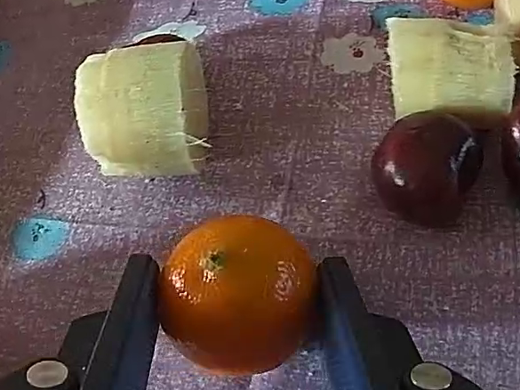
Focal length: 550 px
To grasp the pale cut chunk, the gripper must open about 3.6 centimeters.
